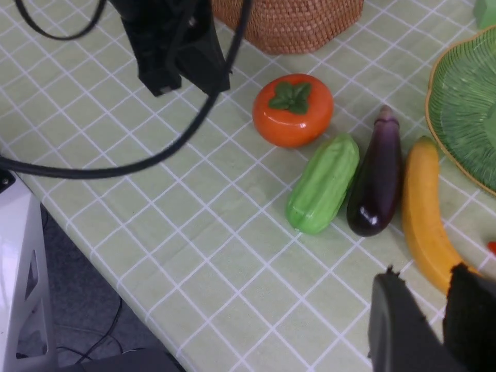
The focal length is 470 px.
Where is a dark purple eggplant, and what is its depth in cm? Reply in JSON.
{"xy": [378, 175], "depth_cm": 46.3}
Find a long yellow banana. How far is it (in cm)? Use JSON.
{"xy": [422, 206], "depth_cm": 44.5}
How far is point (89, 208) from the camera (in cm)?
52.6
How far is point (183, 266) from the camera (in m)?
0.479
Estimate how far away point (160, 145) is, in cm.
55.6
